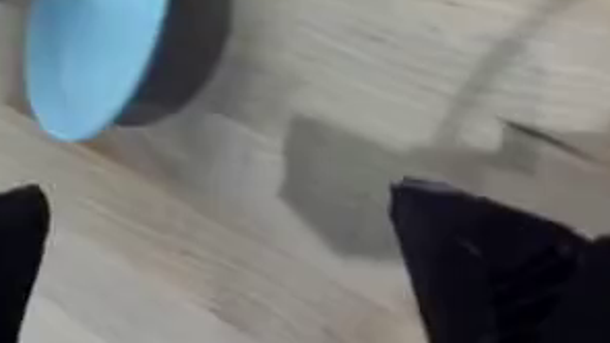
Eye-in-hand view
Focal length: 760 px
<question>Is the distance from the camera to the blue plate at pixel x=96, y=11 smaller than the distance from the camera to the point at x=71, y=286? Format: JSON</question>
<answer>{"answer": true}</answer>
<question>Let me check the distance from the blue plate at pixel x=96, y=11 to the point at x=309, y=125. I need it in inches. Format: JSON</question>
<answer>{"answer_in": 4}</answer>
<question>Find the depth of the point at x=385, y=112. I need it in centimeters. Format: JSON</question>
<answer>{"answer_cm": 31}</answer>
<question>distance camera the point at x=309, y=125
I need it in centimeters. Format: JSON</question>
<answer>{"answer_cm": 32}</answer>
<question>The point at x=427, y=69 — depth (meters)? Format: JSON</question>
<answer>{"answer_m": 0.30}</answer>
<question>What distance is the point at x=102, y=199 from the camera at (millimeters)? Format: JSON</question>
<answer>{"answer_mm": 374}</answer>
